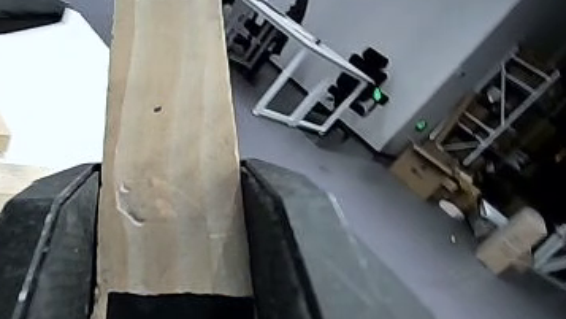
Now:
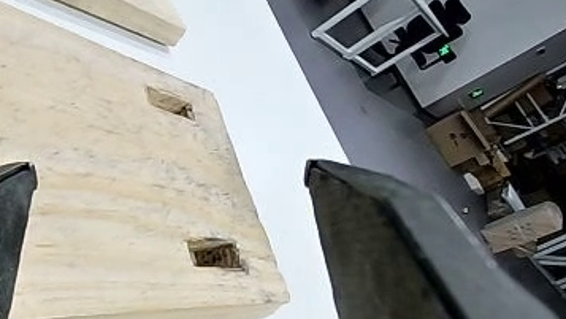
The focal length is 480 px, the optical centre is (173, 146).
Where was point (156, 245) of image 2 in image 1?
out of view
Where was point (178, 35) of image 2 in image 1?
hidden
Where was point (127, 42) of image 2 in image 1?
hidden
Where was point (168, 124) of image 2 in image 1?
hidden
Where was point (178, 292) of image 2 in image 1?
out of view
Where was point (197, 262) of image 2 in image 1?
out of view
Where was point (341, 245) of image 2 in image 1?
on the gripper
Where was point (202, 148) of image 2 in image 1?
out of view
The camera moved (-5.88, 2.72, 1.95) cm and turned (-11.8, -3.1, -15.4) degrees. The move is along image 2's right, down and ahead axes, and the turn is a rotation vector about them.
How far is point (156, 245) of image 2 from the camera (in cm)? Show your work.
In image 1: out of view, so can't triangulate
Estimated depth ≈ 19.2 cm
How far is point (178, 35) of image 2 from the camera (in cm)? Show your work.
In image 1: hidden, so can't triangulate
Estimated depth ≈ 33.5 cm
